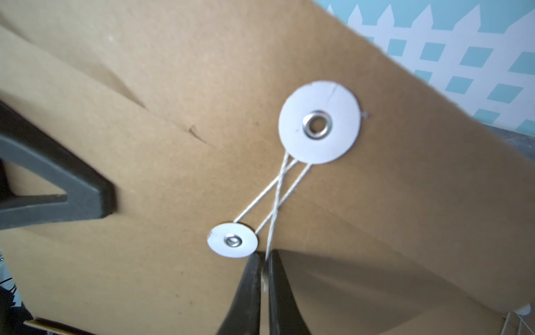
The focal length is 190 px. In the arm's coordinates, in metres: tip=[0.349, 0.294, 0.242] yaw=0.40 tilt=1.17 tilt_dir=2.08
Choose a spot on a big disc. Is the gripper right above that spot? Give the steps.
Big disc: at (320, 121)
Going straight down, the gripper lands at: (264, 269)
Gap right in the image ≈ 0.033 m
Gap up in the image ≈ 0.025 m
Image right, in the arm's axes = (cos(yaw), sin(yaw)) = (cos(0.40), sin(0.40)) = (0.921, 0.389)
Image up, in the arm's axes = (-sin(yaw), cos(yaw)) = (-0.389, 0.921)
Move = gap right · image right + gap up · image up = 0.033 · (0.921, 0.389) + 0.025 · (-0.389, 0.921) = (0.021, 0.036) m
New position = tip + move = (0.349, 0.294) + (0.021, 0.036) = (0.370, 0.330) m
Length of the move = √(0.021² + 0.036²) = 0.042 m
Lined up (within 0.02 m)? 0.042 ≥ 0.02, so no
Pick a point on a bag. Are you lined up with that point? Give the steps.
Bag: at (173, 174)
Going straight down, the gripper lands at: (264, 269)
Gap right in the image ≈ -0.024 m
Gap up in the image ≈ 0.022 m
Image right, in the arm's axes = (cos(yaw), sin(yaw)) = (cos(0.40), sin(0.40)) = (0.921, 0.389)
Image up, in the arm's axes = (-sin(yaw), cos(yaw)) = (-0.389, 0.921)
Move = gap right · image right + gap up · image up = -0.024 · (0.921, 0.389) + 0.022 · (-0.389, 0.921) = (-0.031, 0.011) m
New position = tip + move = (0.349, 0.294) + (-0.031, 0.011) = (0.318, 0.305) m
Length of the move = √((-0.031)² + 0.011²) = 0.033 m
Lined up (within 0.02 m)? 0.033 ≥ 0.02, so no
